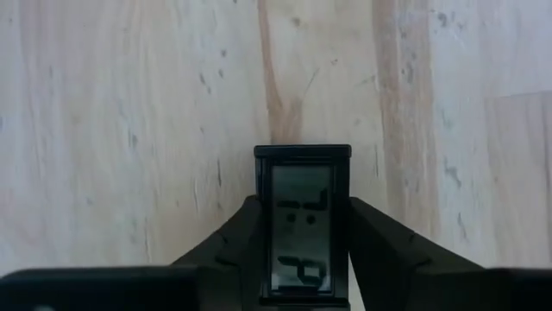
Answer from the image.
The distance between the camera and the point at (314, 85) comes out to 11.6 centimeters.
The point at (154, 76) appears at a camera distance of 11.3 centimeters.
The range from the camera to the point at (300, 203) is 10.4 centimeters.
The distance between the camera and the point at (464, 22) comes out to 11.9 centimeters.
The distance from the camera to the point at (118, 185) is 11.3 centimeters.
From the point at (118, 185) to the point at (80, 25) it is 6.6 centimeters.
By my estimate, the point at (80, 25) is 11.1 centimeters from the camera.
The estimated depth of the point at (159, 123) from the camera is 11.3 centimeters.
